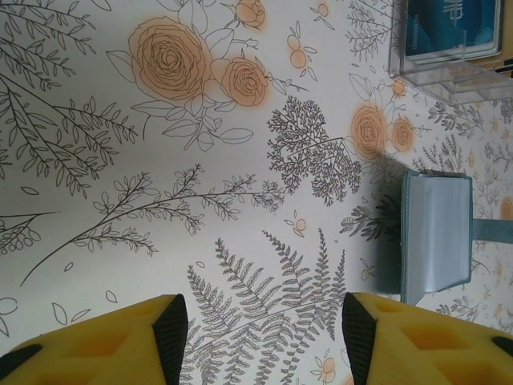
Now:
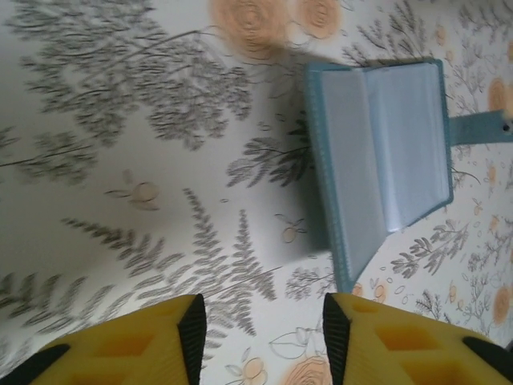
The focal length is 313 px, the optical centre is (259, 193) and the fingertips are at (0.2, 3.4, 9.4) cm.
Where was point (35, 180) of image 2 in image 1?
[257, 205]
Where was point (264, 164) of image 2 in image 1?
[360, 223]
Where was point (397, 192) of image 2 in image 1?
[434, 263]
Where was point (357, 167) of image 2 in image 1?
[416, 238]
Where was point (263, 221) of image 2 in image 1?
[353, 260]
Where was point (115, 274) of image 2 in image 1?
[276, 271]
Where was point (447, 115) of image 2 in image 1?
[472, 216]
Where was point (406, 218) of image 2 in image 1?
[437, 285]
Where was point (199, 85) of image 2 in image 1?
[337, 168]
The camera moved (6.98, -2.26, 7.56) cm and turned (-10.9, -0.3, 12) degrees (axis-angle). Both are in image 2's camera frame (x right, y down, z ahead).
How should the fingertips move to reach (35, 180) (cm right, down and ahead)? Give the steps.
Match in image 1: (257, 205)
Lens distortion: small
Corrected for the turn = (257, 205) rotated by (10.9, 0.3, -12) degrees = (255, 146)
Disparity in x = 255 - 35 = 220 px
Pixels from centre = 255 - 259 = -4 px
Depth = (focal length * move right - pixels from centre * move ahead) / disparity = (313 * 6.98 - (-4) * 7.56) / 220 = (2184.74 - (-30.24)) / 220 = 2214.98 / 220 = 10.1 cm
Right of the camera = (x - centre x) * depth / focal length = (35 - 259) * 10.1 / 313 = -7.2 cm
Down from the camera = (y - centre y) * depth / focal length = (180 - 193) * 10.1 / 313 = -0.4 cm
From the fingertips = (right, down, depth) - fingertips = (-7.2, -0.4, 10.1) - (0.2, 3.4, 9.4) = (-7.4, -3.8, 0.7) cm
Between the fingers? no
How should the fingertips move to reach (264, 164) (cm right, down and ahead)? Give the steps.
Match in image 1: (360, 223)
Lens distortion: small
Corrected for the turn = (360, 223) rotated by (10.9, 0.3, -12) degrees = (360, 142)
Disparity in x = 360 - 264 = 96 px
Pixels from centre = 360 - 259 = 101 px
Depth = (focal length * move right - pixels from centre * move ahead) / disparity = (313 * 6.98 - 101 * 7.56) / 96 = (2184.74 - 763.56) / 96 = 1421.18 / 96 = 14.8 cm
Right of the camera = (x - centre x) * depth / focal length = (264 - 259) * 14.8 / 313 = 0.2 cm
Down from the camera = (y - centre y) * depth / focal length = (164 - 193) * 14.8 / 313 = -1.4 cm
From the fingertips = (right, down, depth) - fingertips = (0.2, -1.4, 14.8) - (0.2, 3.4, 9.4) = (0.0, -4.8, 5.4) cm
Between the fingers? no
